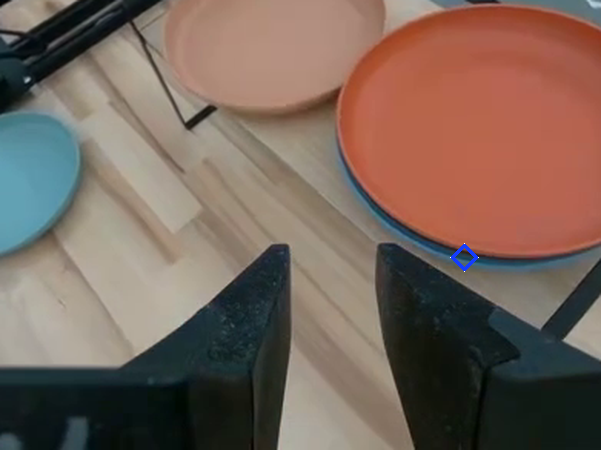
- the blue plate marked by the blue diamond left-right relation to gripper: right
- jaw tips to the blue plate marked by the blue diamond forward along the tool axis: 14.9 centimetres
